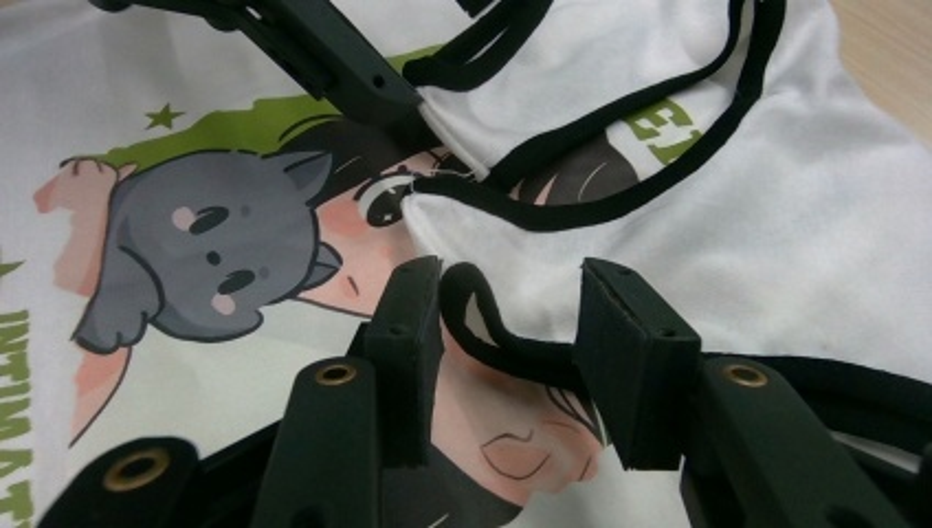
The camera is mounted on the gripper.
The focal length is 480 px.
(1) open gripper how much for the grey cat?
a. 0.062 m b. 0.133 m
Solution: a.
(2) Find the depth of the grey cat.
a. 0.099 m b. 0.140 m c. 0.196 m d. 0.071 m
Solution: b.
